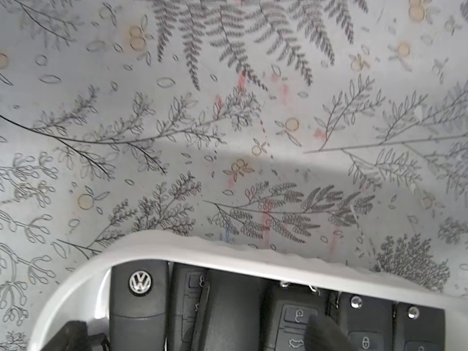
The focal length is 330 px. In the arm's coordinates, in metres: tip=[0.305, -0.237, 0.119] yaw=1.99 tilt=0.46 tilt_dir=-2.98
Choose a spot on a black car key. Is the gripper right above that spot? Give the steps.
Black car key: at (139, 277)
Where the gripper would land: (169, 230)
Gap right in the image ≈ -0.019 m
Gap up in the image ≈ -0.020 m
Image right, in the arm's axes = (cos(yaw), sin(yaw)) = (cos(1.99), sin(1.99)) = (-0.407, 0.913)
Image up, in the arm's axes = (-sin(yaw), cos(yaw)) = (-0.913, -0.407)
Move = gap right · image right + gap up · image up = -0.019 · (-0.407, 0.913) + (-0.020) · (-0.913, -0.407) = (0.026, -0.009) m
Goal = tip + move = (0.305, -0.237) + (0.026, -0.009) = (0.331, -0.246) m
Length of the move = √(0.026² + (-0.009)²) = 0.028 m
Lined up (within 0.02 m)? 0.028 ≥ 0.02, so no
